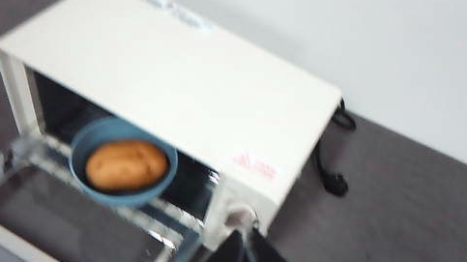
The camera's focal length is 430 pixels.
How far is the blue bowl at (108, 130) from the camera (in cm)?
47.9
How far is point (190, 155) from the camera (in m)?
0.451
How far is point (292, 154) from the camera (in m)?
0.479
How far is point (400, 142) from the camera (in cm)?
83.3
